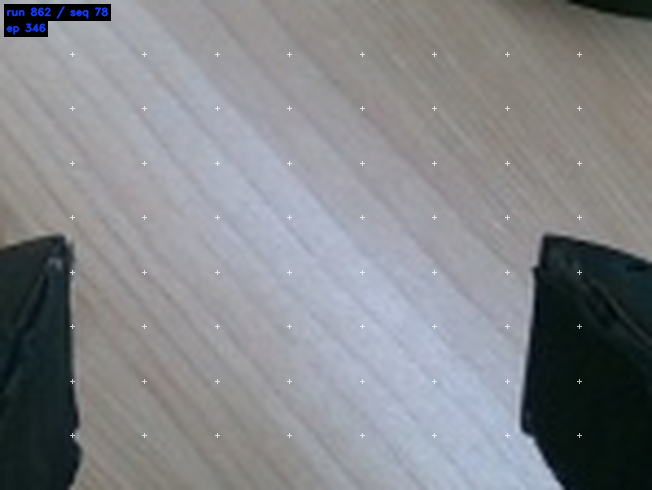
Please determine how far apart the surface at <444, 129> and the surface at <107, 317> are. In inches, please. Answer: Approximately 3.4 in.
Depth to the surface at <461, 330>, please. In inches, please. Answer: Approximately 8.2 in.
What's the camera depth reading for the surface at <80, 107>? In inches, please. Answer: About 8.2 in.
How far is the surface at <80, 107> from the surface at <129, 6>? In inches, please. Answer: Around 1.1 in.
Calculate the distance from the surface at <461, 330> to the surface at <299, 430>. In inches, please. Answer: ~1.6 in
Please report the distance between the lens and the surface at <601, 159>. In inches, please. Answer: Around 8.8 in.
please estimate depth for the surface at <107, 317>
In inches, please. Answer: Maybe 7.8 in.
